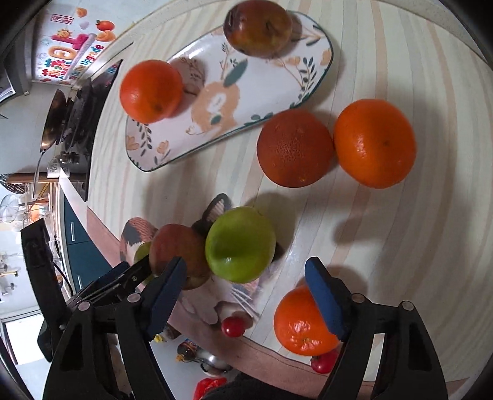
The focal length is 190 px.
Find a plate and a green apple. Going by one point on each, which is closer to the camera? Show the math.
Plate: pixel (233, 90), depth ≈ 16.8 cm
Green apple: pixel (240, 242), depth ≈ 13.1 cm
Compare the depths: 13.1 < 16.8
Closer to the camera: green apple
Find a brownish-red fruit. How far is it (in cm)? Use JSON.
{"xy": [173, 241], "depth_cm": 15.8}
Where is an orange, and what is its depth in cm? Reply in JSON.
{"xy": [373, 136], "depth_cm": 8.8}
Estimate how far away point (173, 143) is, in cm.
20.6
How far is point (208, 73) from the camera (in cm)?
18.1
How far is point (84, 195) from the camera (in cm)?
37.8
